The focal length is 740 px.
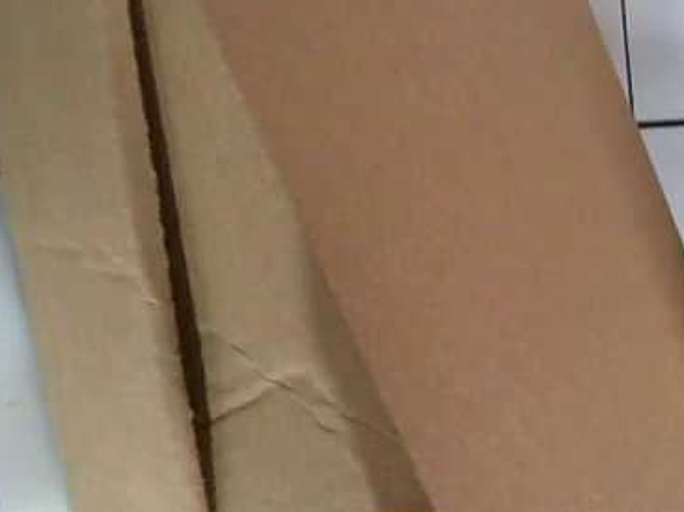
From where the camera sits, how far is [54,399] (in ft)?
0.49

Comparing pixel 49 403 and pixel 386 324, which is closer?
pixel 386 324

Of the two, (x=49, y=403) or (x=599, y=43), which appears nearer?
(x=49, y=403)

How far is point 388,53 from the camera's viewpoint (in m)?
0.13

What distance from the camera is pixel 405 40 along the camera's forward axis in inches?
5.22

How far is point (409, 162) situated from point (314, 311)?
0.03m

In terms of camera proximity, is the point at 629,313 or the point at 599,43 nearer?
the point at 629,313

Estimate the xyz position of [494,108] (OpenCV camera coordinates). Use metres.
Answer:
(0.031, -0.029, 0.147)

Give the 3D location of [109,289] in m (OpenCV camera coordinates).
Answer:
(-0.038, 0.006, 0.123)

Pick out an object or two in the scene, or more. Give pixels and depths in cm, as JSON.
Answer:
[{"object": "box", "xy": [412, 170], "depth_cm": 12.1}]

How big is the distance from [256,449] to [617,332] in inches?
3.32

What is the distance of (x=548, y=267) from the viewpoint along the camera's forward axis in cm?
14.2

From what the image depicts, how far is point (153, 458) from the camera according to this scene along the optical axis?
0.412 ft

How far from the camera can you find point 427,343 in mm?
109

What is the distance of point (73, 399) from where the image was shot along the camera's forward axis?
0.14 m

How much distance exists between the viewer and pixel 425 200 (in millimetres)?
121

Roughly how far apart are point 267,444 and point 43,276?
5.8cm
